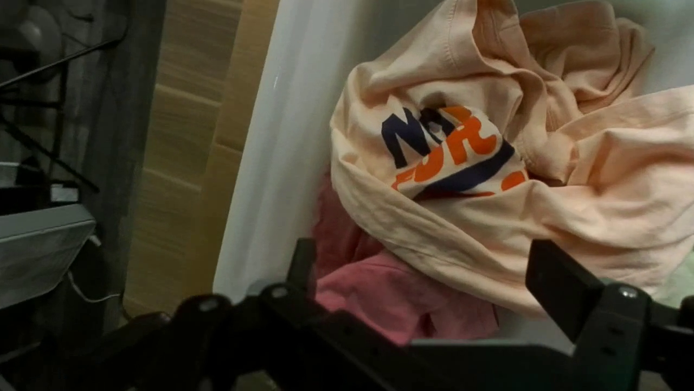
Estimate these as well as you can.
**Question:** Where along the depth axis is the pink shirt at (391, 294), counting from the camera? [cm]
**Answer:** 28.8 cm

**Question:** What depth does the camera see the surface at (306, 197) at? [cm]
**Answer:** 38.3 cm

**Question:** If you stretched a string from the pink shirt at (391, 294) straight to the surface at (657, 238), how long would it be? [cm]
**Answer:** 16.4 cm

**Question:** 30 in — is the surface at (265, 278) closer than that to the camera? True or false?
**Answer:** True

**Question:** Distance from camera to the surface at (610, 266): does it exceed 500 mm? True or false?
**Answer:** False

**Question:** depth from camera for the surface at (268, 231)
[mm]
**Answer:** 352 mm

